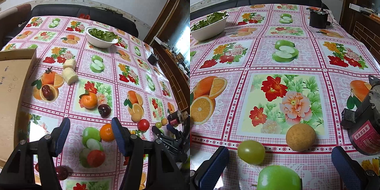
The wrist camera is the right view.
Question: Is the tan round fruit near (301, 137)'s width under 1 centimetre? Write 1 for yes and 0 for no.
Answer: 0

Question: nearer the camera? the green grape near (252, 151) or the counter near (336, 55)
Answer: The green grape.

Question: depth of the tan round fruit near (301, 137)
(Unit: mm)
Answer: 102 millimetres.

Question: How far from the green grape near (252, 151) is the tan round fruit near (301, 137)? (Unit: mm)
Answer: 43 millimetres.

